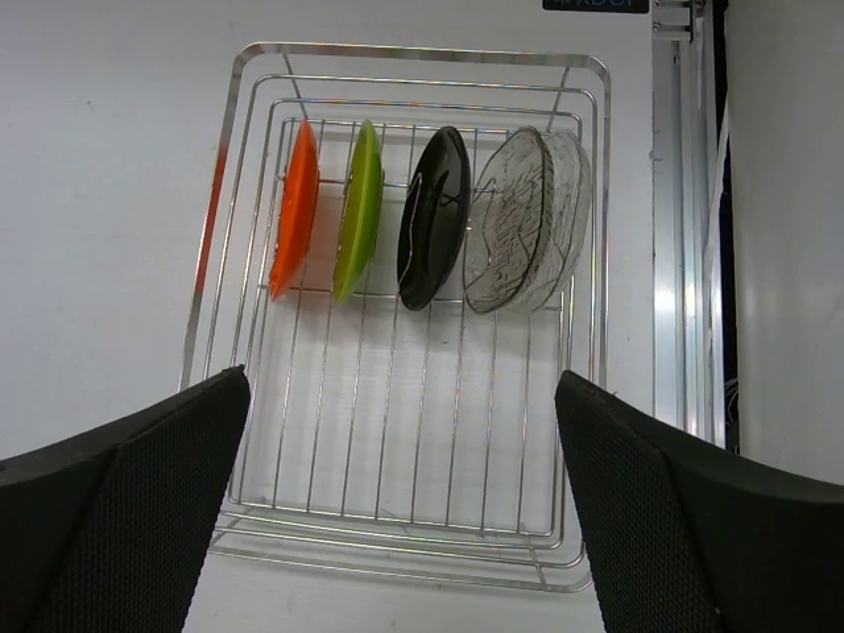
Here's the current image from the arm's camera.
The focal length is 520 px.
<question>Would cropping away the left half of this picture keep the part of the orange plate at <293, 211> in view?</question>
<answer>no</answer>
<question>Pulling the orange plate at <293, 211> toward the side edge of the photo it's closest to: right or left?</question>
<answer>left</answer>
